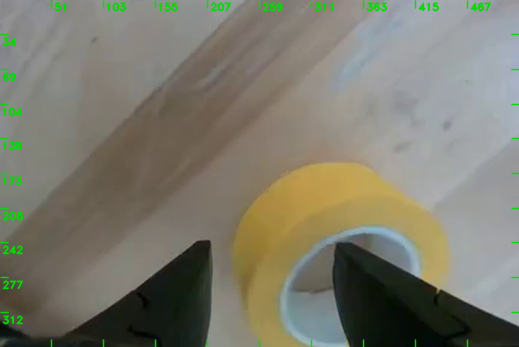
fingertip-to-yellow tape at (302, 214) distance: 15 millimeters
